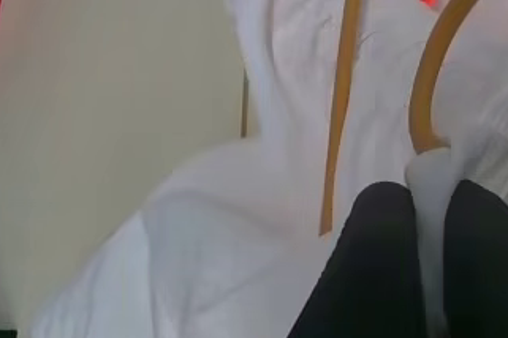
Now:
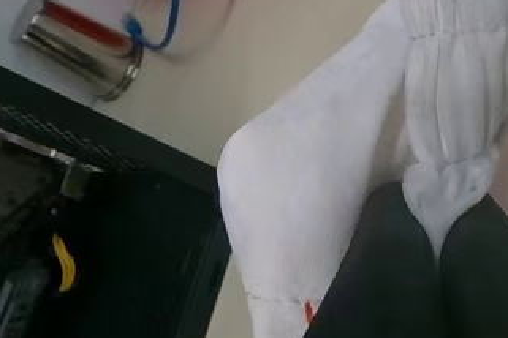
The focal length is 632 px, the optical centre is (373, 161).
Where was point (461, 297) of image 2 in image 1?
on the gripper
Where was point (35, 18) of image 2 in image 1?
out of view
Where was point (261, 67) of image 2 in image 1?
[2, 197]
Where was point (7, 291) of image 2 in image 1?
out of view
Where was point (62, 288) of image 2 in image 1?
out of view
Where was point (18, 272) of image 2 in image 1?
out of view
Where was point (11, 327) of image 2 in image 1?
out of view
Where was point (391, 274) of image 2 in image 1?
on the gripper
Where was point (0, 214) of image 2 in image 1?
out of view
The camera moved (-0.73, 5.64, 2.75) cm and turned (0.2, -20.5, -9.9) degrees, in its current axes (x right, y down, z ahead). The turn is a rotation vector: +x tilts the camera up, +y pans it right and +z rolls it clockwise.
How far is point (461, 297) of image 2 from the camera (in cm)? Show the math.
In image 1: it moves with the camera, so can't triangulate
Depth by eye: about 6.6 cm
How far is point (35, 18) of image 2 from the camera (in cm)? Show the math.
In image 1: out of view, so can't triangulate
Depth by eye: about 48.0 cm
